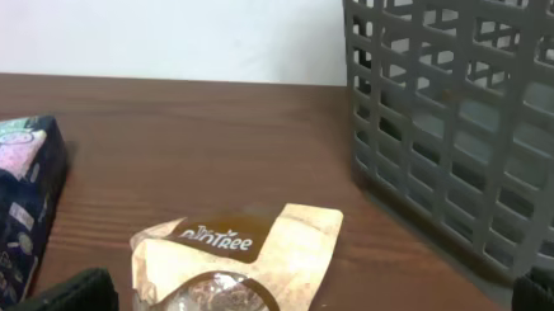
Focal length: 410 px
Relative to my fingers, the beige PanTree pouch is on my left.
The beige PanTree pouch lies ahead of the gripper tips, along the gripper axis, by 13 centimeters.
